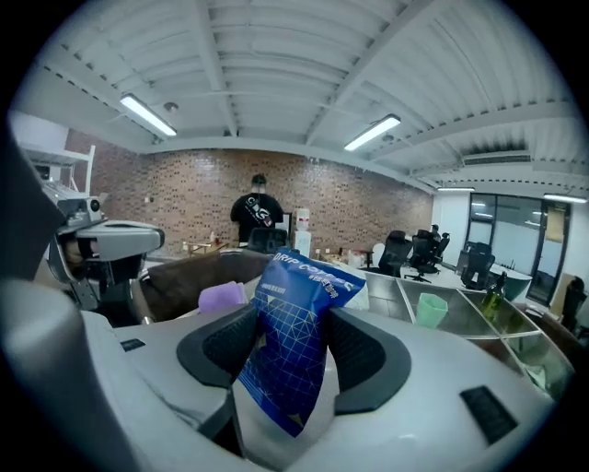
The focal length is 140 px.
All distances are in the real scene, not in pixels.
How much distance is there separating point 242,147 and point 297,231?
95.21 inches

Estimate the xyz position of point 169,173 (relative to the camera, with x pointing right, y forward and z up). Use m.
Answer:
(-3.056, 2.695, 1.647)

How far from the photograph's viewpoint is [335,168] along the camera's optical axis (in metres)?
3.381

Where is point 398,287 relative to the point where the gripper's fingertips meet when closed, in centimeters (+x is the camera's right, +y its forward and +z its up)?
(32.4, 22.6, -8.9)

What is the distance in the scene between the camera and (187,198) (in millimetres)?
2930

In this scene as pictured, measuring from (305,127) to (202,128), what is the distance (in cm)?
244.2

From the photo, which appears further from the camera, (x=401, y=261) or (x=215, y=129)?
(x=215, y=129)

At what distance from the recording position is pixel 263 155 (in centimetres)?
303.2

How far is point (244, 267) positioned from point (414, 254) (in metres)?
4.181

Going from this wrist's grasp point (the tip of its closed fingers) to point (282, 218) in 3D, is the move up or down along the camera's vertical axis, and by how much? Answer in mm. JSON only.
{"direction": "up", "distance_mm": 335}

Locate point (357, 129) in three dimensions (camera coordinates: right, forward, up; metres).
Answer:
(1.434, 2.341, 2.313)

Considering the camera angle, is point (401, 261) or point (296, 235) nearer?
point (401, 261)

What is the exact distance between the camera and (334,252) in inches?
153.65

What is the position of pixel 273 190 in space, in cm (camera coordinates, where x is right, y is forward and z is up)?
(-39.3, 324.6, 116.3)

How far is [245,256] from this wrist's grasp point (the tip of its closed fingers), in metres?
0.509

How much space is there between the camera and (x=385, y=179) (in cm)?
371.1

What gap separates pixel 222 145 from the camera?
9.106ft

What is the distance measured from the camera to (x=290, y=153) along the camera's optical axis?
10.246 ft

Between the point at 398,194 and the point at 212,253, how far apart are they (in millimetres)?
5503

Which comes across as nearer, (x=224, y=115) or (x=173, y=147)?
(x=224, y=115)

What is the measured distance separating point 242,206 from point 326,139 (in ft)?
9.341

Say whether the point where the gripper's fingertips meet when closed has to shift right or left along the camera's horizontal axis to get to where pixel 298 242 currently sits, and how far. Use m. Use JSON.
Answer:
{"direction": "right", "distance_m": 0.192}

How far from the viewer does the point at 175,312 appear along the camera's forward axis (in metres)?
0.384

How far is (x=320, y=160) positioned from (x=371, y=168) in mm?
1646

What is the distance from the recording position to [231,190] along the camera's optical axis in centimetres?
308.6
